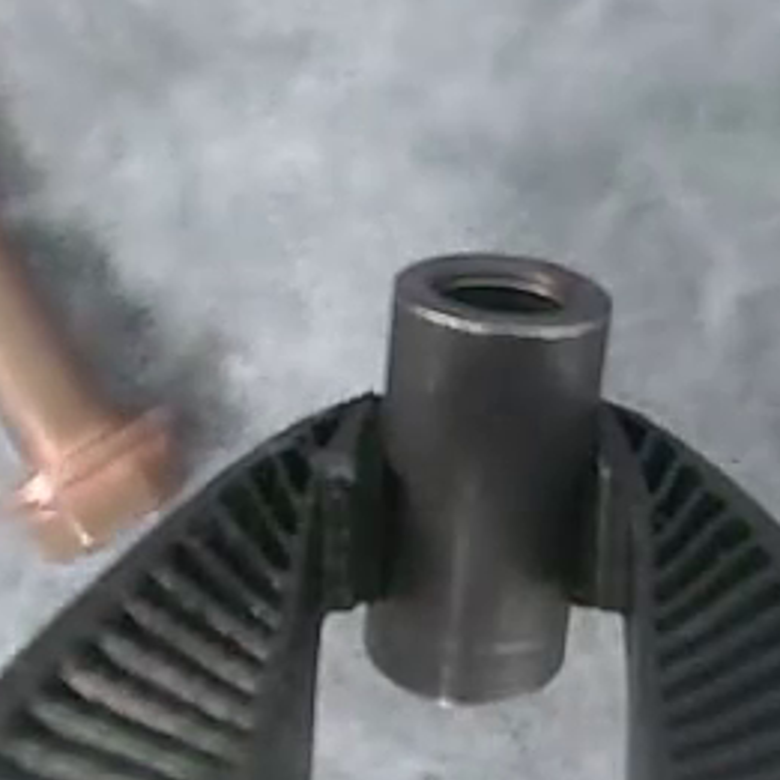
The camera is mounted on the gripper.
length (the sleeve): 4.1 cm
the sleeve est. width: 1.9 cm
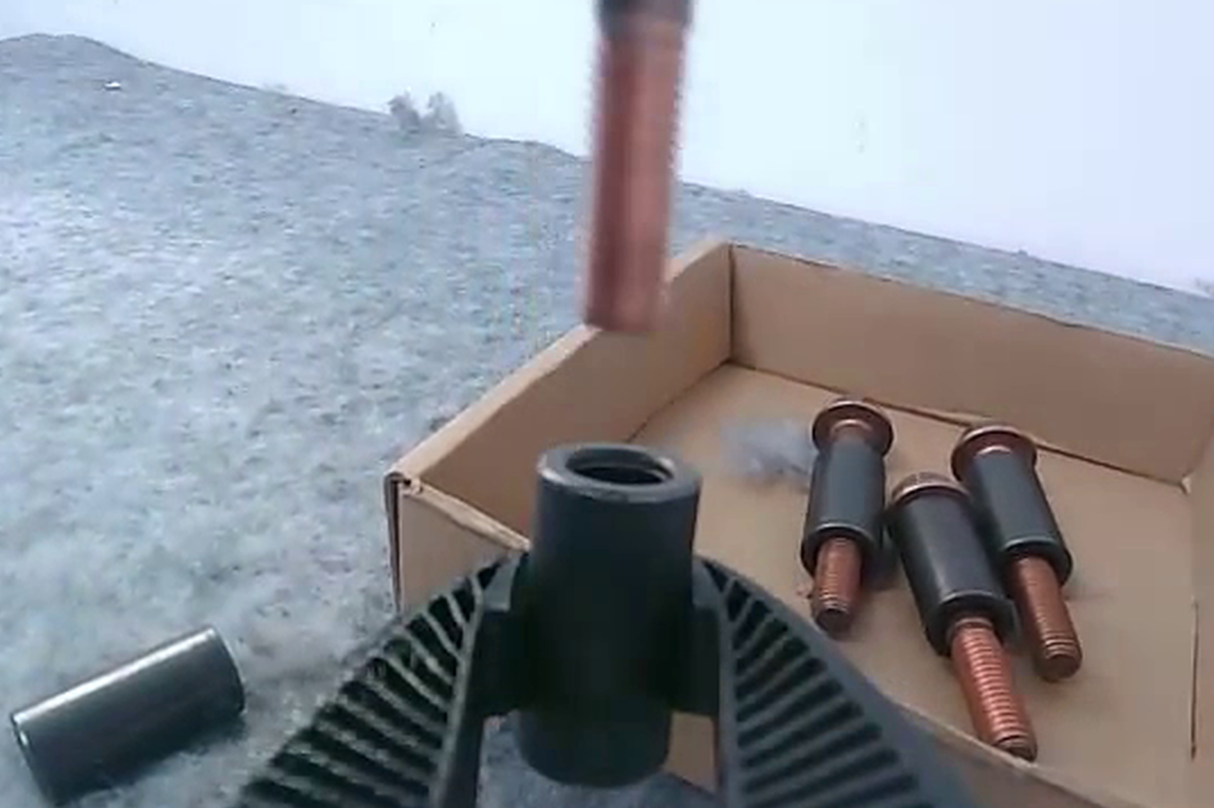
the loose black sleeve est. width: 1.9 cm
